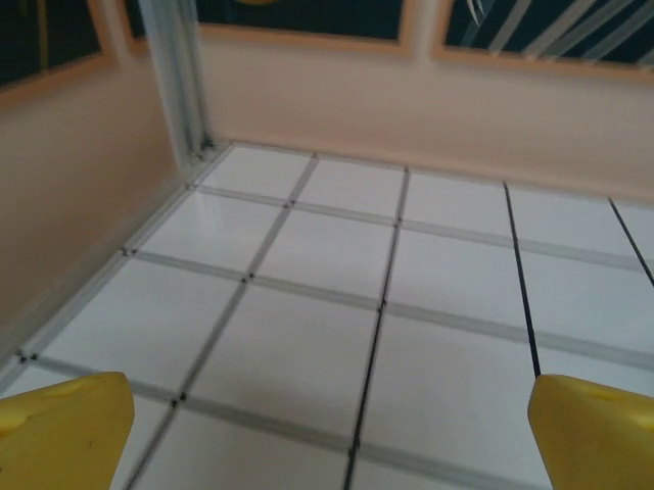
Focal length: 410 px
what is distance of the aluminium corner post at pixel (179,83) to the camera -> Around 17.3 in.
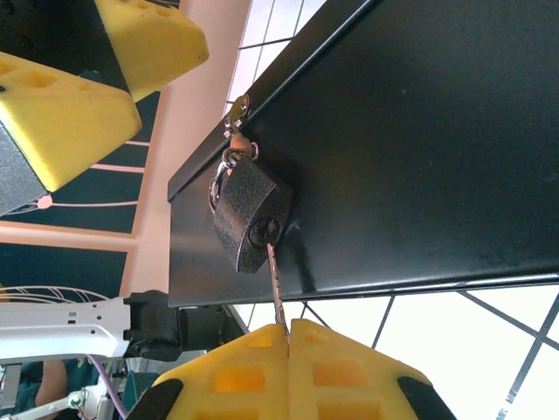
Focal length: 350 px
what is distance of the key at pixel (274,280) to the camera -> Around 4.2 in.
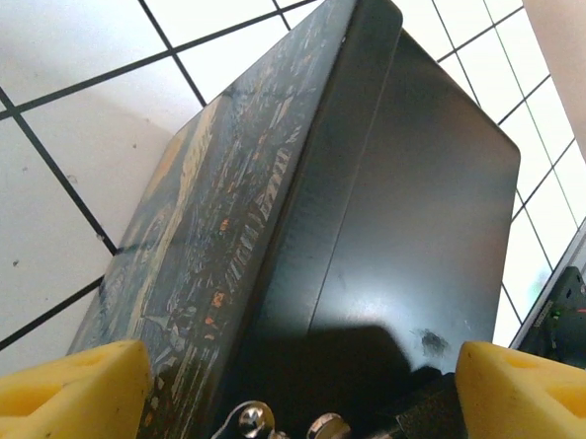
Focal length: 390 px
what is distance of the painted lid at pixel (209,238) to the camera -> Around 4.4 in.
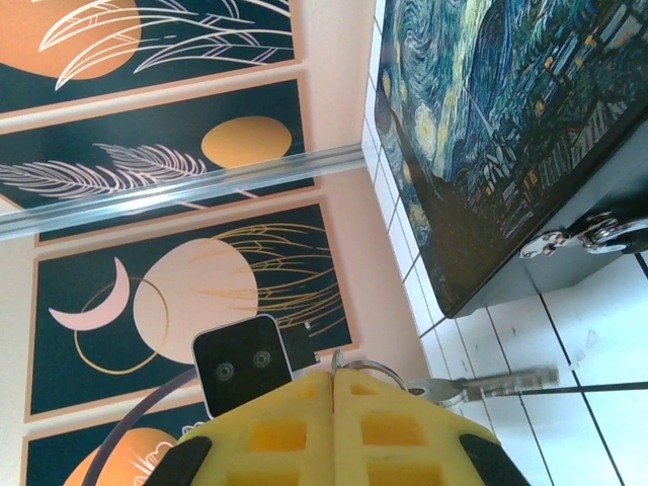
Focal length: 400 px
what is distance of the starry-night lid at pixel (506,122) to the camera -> Around 5.6 in.
